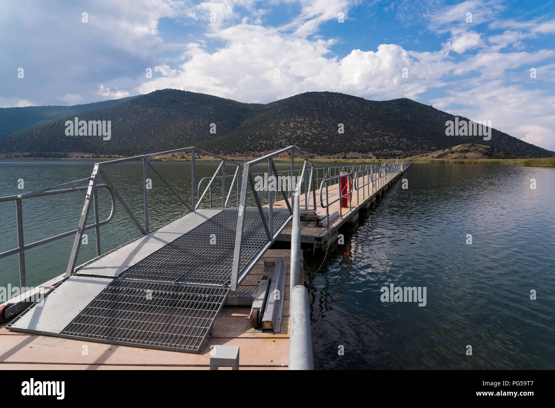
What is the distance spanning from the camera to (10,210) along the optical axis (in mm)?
15188

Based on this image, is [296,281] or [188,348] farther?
[188,348]

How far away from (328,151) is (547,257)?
219ft

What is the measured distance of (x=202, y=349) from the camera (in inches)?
120

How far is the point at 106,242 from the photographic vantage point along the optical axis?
1063 cm

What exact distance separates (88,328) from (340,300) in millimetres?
4397

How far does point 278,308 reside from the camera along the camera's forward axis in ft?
12.2

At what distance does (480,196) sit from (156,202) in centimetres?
1924

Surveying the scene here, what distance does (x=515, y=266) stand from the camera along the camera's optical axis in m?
7.65

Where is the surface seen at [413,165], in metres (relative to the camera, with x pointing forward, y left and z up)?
(59.78, -25.41, 7.20)

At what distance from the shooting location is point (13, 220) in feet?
42.9

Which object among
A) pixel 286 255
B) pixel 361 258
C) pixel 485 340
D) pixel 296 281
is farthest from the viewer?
pixel 361 258

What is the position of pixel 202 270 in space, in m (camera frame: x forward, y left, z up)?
(4.42, 1.04, -0.93)

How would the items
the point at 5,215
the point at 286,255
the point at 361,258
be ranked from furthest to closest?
the point at 5,215, the point at 361,258, the point at 286,255

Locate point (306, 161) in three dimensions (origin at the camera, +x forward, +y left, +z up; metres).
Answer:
(8.01, -0.72, 1.06)

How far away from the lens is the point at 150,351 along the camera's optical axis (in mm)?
3000

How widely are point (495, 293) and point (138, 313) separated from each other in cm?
648

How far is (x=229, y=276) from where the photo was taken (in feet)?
13.8

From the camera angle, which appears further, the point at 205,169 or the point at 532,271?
the point at 205,169

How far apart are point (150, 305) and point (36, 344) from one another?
1.07 m

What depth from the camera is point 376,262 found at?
8297mm

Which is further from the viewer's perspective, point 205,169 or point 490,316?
point 205,169

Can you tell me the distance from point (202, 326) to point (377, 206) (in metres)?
15.3
